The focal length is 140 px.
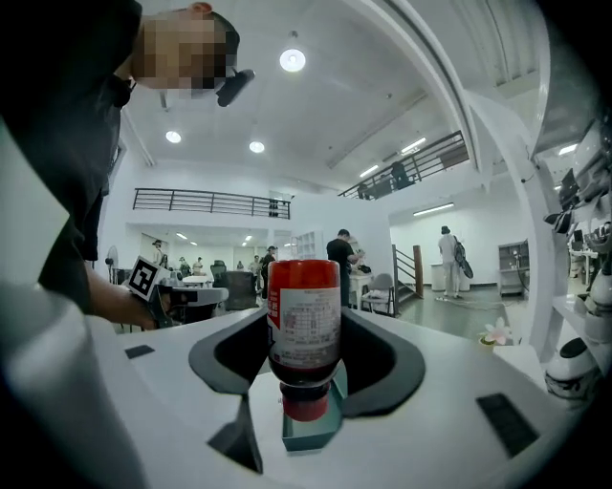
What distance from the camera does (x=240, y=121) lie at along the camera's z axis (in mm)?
4012

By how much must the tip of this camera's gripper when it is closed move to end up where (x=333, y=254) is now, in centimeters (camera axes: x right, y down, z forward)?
(43.8, 17.6, 227.0)

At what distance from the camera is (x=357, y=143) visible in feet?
17.30

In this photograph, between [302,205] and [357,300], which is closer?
[357,300]

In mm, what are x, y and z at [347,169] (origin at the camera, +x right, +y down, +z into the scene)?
(2129, -3770, 7077)

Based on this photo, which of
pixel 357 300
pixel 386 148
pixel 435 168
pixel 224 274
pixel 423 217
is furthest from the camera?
pixel 386 148

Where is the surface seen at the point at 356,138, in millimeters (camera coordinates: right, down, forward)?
(2001, -4174, 5066)

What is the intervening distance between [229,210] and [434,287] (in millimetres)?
7182

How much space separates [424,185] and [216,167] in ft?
23.95

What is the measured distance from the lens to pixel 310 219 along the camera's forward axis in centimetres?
445.3

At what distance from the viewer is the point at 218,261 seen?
358.7cm

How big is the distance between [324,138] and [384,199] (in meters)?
3.49

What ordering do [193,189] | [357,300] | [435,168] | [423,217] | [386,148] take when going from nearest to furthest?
[357,300] < [435,168] < [423,217] < [193,189] < [386,148]

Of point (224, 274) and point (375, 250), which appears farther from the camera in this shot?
point (375, 250)

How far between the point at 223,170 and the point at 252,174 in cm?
129.4

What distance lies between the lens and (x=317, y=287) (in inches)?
3.76

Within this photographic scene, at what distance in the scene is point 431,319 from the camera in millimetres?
1763

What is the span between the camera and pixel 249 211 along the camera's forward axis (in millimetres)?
5434

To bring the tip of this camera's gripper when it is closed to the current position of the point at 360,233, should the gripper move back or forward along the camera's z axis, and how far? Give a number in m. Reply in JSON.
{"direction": "forward", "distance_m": 2.703}

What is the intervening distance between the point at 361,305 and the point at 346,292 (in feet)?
1.12

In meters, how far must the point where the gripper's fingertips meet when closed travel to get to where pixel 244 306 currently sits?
2.21

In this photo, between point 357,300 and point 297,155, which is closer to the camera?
point 357,300

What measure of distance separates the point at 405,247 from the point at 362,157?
15.320ft

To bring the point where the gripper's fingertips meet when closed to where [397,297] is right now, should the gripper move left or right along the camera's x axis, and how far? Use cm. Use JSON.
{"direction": "right", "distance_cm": 156.8}

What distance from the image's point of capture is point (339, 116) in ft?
13.34

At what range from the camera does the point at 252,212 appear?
17.970 feet

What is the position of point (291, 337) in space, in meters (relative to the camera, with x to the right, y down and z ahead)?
(-0.011, 0.066, 0.088)
